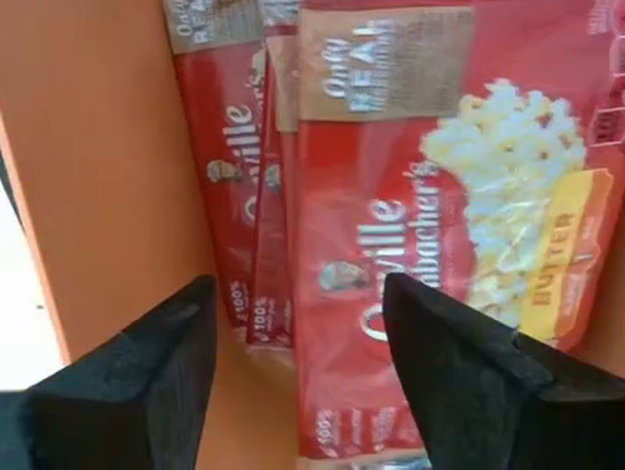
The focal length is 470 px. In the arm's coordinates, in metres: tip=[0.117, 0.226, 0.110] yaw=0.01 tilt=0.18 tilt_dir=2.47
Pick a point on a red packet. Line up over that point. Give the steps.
Red packet: pixel (480, 88)
Spot straight below the gripper: (318, 240)
Gap right in the picture ≈ 0.046 m
Gap up in the picture ≈ 0.048 m
Picture right, in the arm's axes = (cos(yaw), sin(yaw)) = (cos(0.01), sin(0.01)) = (1.000, 0.010)
Picture up, in the arm's axes = (-sin(yaw), cos(yaw)) = (-0.010, 1.000)
Move = gap right · picture right + gap up · picture up = 0.046 · (1.000, 0.010) + 0.048 · (-0.010, 1.000) = (0.046, 0.048) m
Target = tip + move = (0.117, 0.226) + (0.046, 0.048) = (0.163, 0.274) m
Length of the move = √(0.046² + 0.048²) = 0.066 m
Lined up before moving (within 0.02 m)? 0.066 ≥ 0.02, so no
